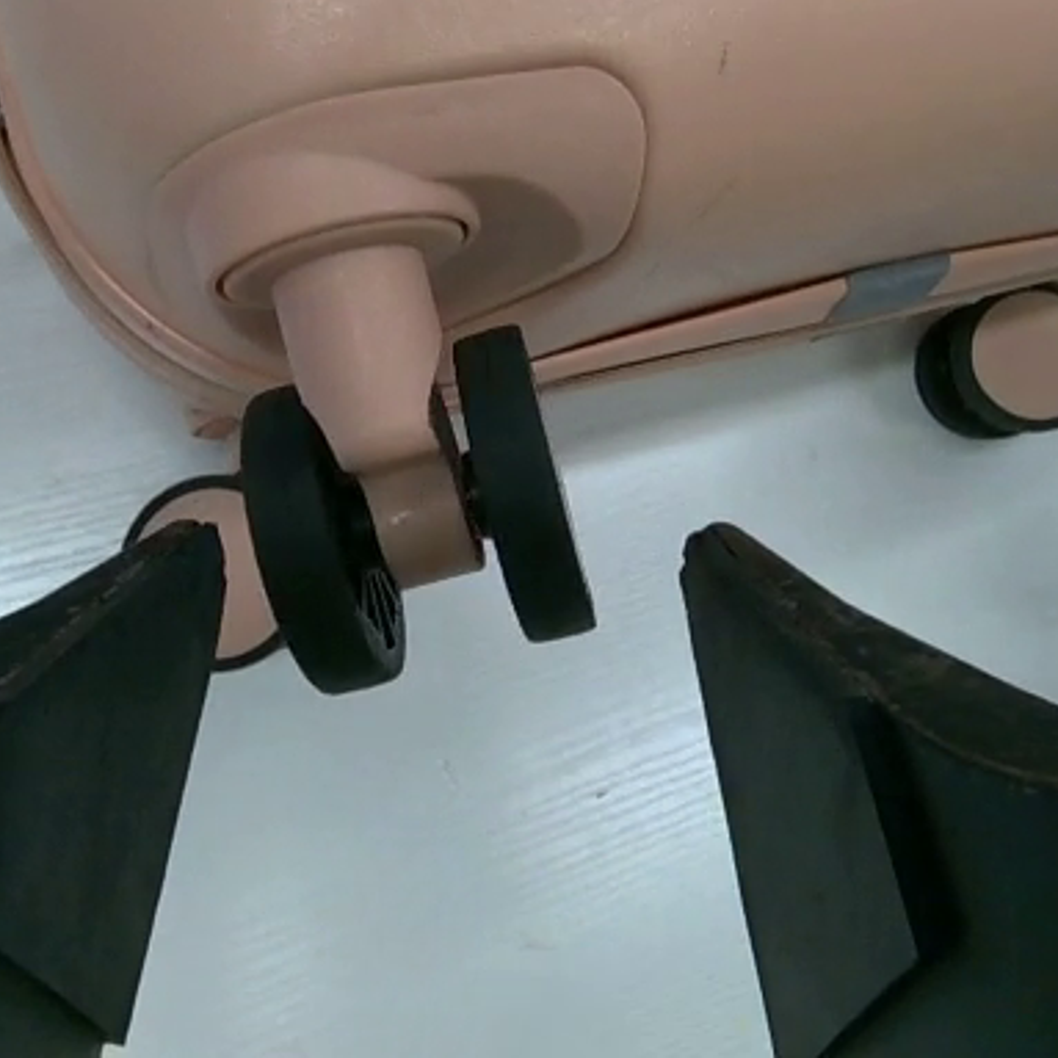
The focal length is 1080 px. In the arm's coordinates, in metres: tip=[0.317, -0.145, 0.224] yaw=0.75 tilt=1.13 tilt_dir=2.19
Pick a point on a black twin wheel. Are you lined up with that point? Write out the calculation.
Black twin wheel: at (330, 587)
Spot straight below the gripper: (419, 545)
Error right in the picture: about -0.014 m
Error up in the picture: about -0.008 m
Picture right, in the arm's axes = (cos(yaw), sin(yaw)) = (cos(0.75), sin(0.75)) = (0.732, 0.682)
Picture up, in the arm's axes = (-sin(yaw), cos(yaw)) = (-0.682, 0.732)
Move = error right * picture right + error up * picture up = -0.014 * (0.732, 0.682) + (-0.008) * (-0.682, 0.732) = (-0.005, -0.015) m
New position = tip + move = (0.317, -0.145) + (-0.005, -0.015) = (0.312, -0.160) m
Distance to move = sqrt((-0.005)^2 + (-0.015)^2) = 0.016 m
Lined up (within 0.02 m)? 0.016 < 0.02, so yes
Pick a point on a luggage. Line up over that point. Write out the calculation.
Luggage: at (410, 75)
Spot straight below the gripper: (419, 545)
Error right in the picture: about -0.008 m
Error up in the picture: about 0.062 m
Picture right, in the arm's axes = (cos(yaw), sin(yaw)) = (cos(0.75), sin(0.75)) = (0.732, 0.682)
Picture up, in the arm's axes = (-sin(yaw), cos(yaw)) = (-0.682, 0.732)
Move = error right * picture right + error up * picture up = -0.008 * (0.732, 0.682) + 0.062 * (-0.682, 0.732) = (-0.048, 0.040) m
New position = tip + move = (0.317, -0.145) + (-0.048, 0.040) = (0.269, -0.105) m
Distance to move = sqrt((-0.048)^2 + 0.040^2) = 0.062 m
Lined up already (within 0.02 m)? 0.062 >= 0.02, so no
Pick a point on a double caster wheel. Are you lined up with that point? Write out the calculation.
Double caster wheel: at (1012, 366)
Spot straight below the gripper: (419, 545)
Error right in the picture: about 0.235 m
Error up in the picture: about 0.079 m
Picture right, in the arm's axes = (cos(yaw), sin(yaw)) = (cos(0.75), sin(0.75)) = (0.732, 0.682)
Picture up, in the arm's axes = (-sin(yaw), cos(yaw)) = (-0.682, 0.732)
Move = error right * picture right + error up * picture up = 0.235 * (0.732, 0.682) + 0.079 * (-0.682, 0.732) = (0.118, 0.218) m
New position = tip + move = (0.317, -0.145) + (0.118, 0.218) = (0.435, 0.073) m
Distance to move = sqrt(0.118^2 + 0.218^2) = 0.248 m
Lined up (within 0.02 m)? 0.248 >= 0.02, so no
